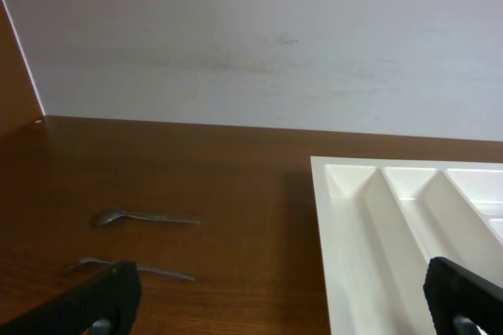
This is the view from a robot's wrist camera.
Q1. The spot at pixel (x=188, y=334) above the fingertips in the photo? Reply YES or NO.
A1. NO.

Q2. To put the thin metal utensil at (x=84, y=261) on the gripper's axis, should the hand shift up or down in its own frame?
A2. It's down in the gripper's frame.

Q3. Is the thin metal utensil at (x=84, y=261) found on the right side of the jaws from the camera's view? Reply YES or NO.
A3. NO

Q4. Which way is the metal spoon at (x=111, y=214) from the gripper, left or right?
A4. Going by the photo, left.

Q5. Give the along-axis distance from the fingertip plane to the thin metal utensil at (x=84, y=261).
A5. 16.4 centimeters ahead.

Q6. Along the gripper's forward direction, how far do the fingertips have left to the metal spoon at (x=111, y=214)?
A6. About 23.8 centimeters, forward only.

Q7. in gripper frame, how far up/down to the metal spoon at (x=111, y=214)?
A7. Go 14.3 centimeters down.

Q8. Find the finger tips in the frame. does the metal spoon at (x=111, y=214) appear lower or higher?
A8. In the frame, the metal spoon at (x=111, y=214) appears higher than the finger tips.

